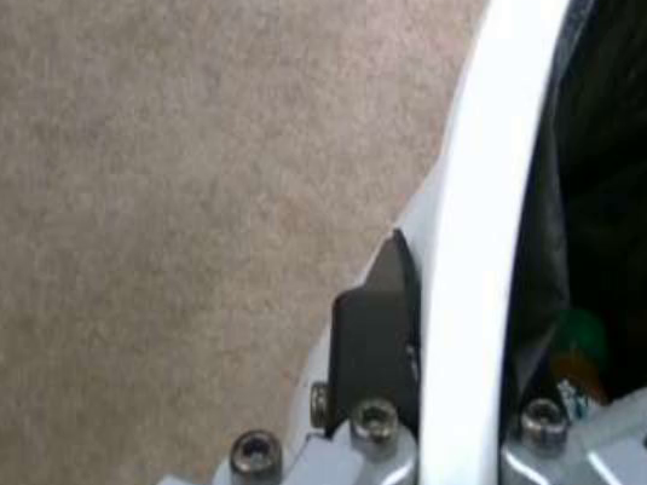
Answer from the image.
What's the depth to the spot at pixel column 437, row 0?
0.615 m

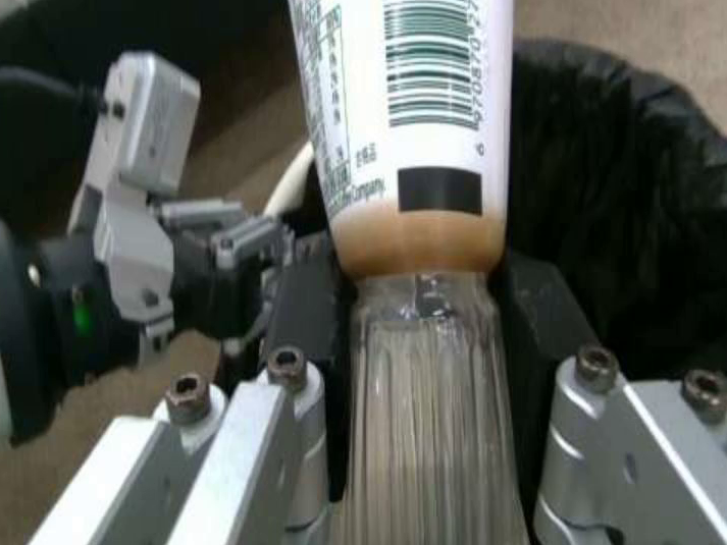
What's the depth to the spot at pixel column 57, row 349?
0.205 m

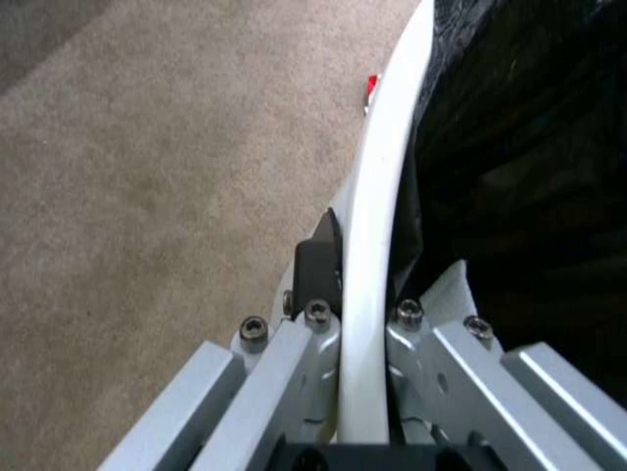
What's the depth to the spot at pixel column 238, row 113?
0.565 m

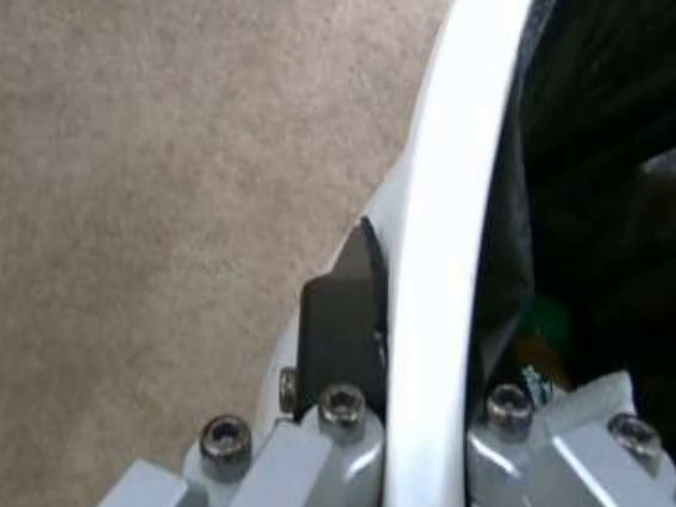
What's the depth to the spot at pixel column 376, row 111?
0.528 m

